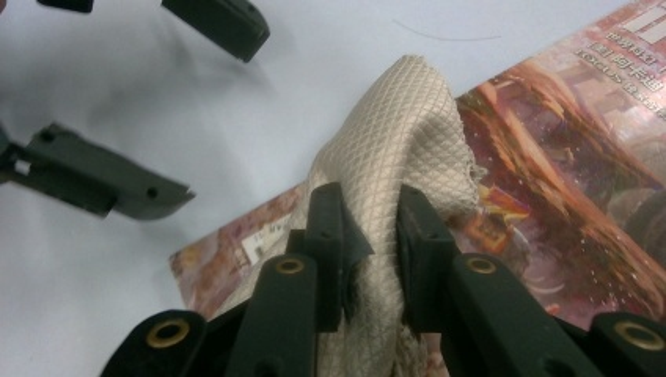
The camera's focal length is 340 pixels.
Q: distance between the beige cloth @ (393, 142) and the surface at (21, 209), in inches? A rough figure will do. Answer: I get 6 inches.
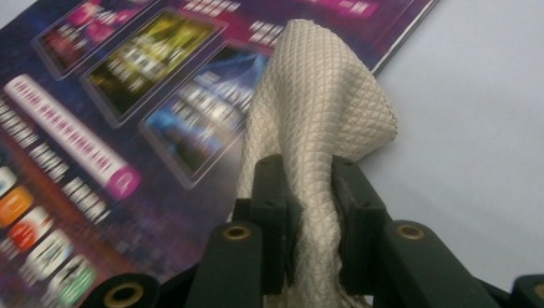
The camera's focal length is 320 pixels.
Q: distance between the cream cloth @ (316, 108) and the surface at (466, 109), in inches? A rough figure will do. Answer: I get 3 inches.
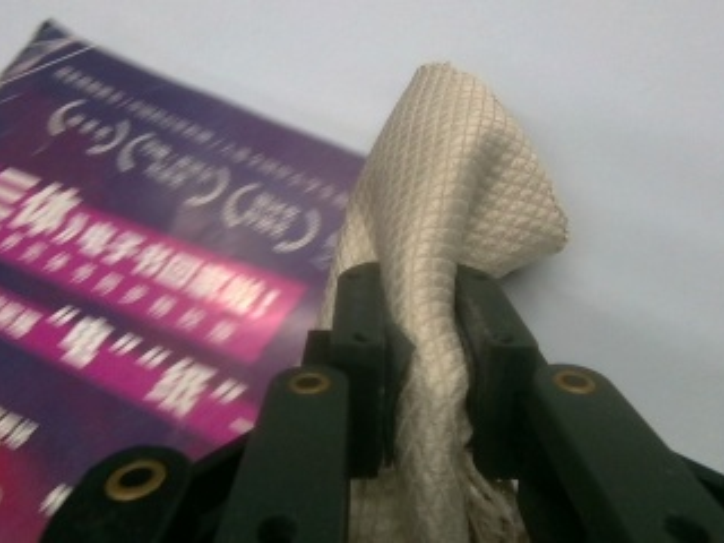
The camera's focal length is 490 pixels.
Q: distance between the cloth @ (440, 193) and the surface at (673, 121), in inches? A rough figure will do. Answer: I get 4 inches.
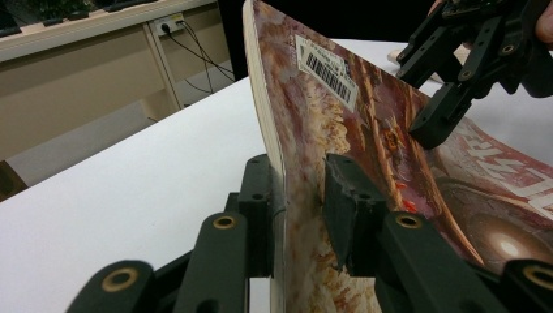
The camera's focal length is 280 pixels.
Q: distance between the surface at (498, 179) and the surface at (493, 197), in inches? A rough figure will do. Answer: I get 1 inch.
